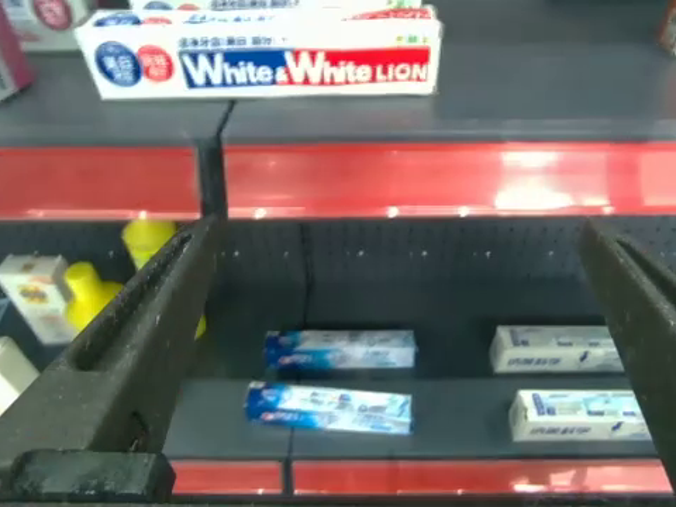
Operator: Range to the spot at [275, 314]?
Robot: Around 25.9 inches
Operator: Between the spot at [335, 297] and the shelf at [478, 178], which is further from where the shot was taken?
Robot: The spot at [335, 297]
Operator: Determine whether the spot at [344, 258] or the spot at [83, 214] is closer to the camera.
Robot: The spot at [83, 214]
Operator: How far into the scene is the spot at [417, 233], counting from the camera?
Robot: Around 26.5 inches
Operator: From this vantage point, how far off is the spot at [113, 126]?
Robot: Around 10.1 inches
